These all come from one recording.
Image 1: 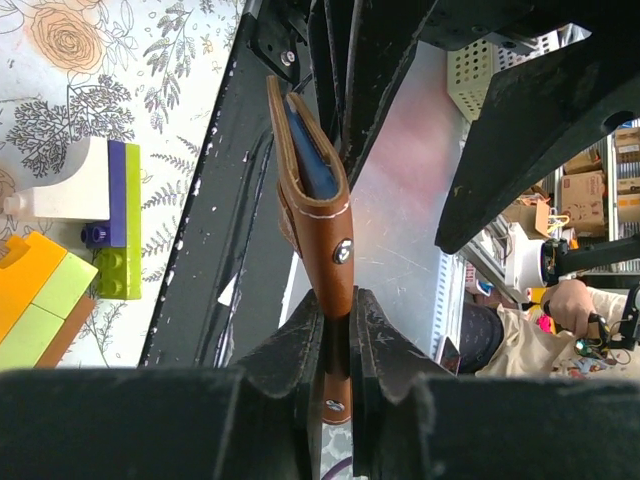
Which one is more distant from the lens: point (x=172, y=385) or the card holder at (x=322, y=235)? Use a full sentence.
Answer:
Measured from the camera, the farther of point (x=172, y=385) and the card holder at (x=322, y=235) is the card holder at (x=322, y=235).
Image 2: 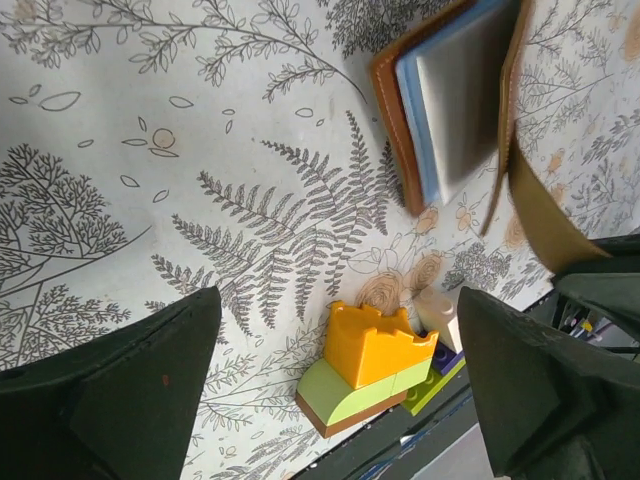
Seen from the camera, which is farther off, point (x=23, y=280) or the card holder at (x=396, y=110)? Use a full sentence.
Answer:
Measured from the camera, the farther of point (x=23, y=280) and the card holder at (x=396, y=110) is the card holder at (x=396, y=110).
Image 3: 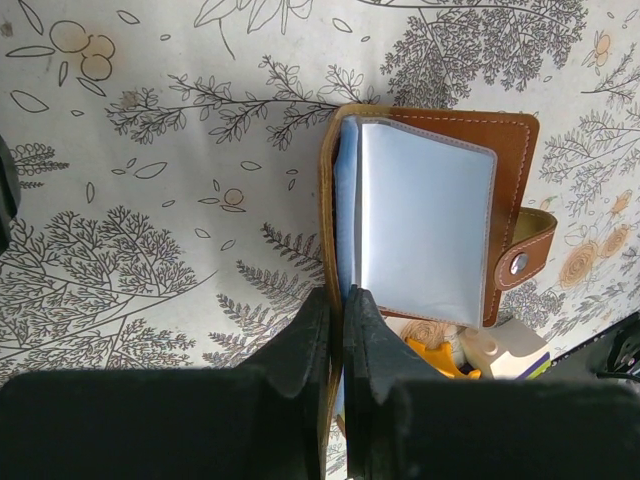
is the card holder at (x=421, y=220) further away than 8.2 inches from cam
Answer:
No.
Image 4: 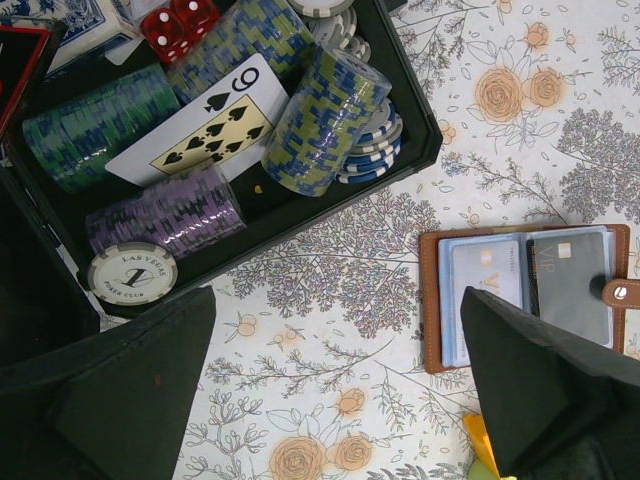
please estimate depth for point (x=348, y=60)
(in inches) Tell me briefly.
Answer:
The depth of point (x=348, y=60) is 7.9 inches.
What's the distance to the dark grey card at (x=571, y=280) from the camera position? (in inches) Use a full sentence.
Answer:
In camera coordinates, the dark grey card at (x=571, y=280) has a depth of 12.0 inches.
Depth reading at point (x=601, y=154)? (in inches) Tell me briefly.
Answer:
The depth of point (x=601, y=154) is 13.0 inches.
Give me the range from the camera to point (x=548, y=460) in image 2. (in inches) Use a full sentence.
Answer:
In camera coordinates, point (x=548, y=460) in image 2 has a depth of 3.2 inches.
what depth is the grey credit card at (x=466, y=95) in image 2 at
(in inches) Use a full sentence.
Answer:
Seen from the camera, the grey credit card at (x=466, y=95) in image 2 lies at a depth of 8.3 inches.
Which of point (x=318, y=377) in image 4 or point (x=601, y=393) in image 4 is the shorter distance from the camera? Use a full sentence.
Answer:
Looking at point (x=318, y=377) in image 4 and point (x=601, y=393) in image 4, the camera sits closer to point (x=601, y=393) in image 4.
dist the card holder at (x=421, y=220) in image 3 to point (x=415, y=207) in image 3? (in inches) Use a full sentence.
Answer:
The estimated distance from point (x=415, y=207) in image 3 to the card holder at (x=421, y=220) in image 3 is 0.2 inches.
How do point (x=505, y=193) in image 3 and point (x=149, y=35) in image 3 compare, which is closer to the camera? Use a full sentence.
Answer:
In the depth comparison of point (x=505, y=193) in image 3 and point (x=149, y=35) in image 3, the closer one is point (x=149, y=35) in image 3.
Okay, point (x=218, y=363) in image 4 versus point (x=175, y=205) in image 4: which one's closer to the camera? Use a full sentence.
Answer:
Between point (x=218, y=363) in image 4 and point (x=175, y=205) in image 4, the one more in the foreground is point (x=175, y=205) in image 4.
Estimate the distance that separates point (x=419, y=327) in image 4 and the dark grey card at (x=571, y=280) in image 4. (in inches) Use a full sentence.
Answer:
A string stretched from point (x=419, y=327) in image 4 to the dark grey card at (x=571, y=280) in image 4 would measure 4.7 inches.
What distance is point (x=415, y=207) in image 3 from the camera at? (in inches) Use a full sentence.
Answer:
The camera is separated from point (x=415, y=207) in image 3 by 6.0 inches.
